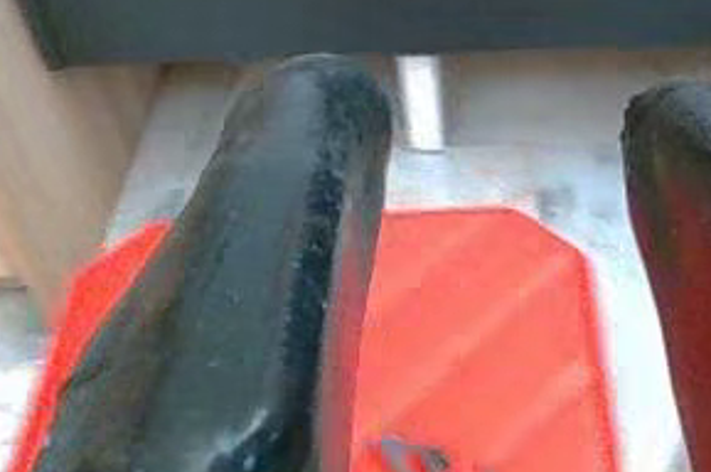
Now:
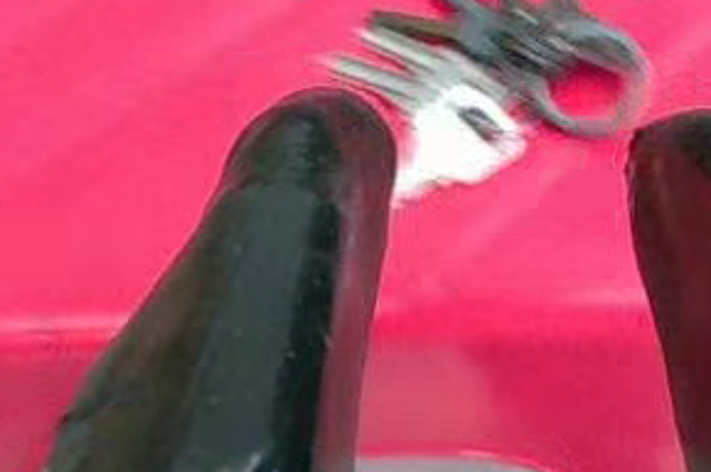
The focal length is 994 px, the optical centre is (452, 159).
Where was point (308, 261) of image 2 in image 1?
on the gripper
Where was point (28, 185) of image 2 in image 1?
out of view
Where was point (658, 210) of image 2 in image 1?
on the gripper
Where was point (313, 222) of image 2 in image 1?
on the gripper
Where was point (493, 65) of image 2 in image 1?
out of view
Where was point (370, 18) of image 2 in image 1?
out of view
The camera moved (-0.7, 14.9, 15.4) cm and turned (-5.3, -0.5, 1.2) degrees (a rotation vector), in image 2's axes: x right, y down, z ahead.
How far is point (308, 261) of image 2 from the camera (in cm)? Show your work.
Same point in image 1: it moves with the camera, so can't triangulate
Depth ≈ 6.6 cm
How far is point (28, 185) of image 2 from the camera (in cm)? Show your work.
Same point in image 1: out of view, so can't triangulate
Depth ≈ 24.5 cm
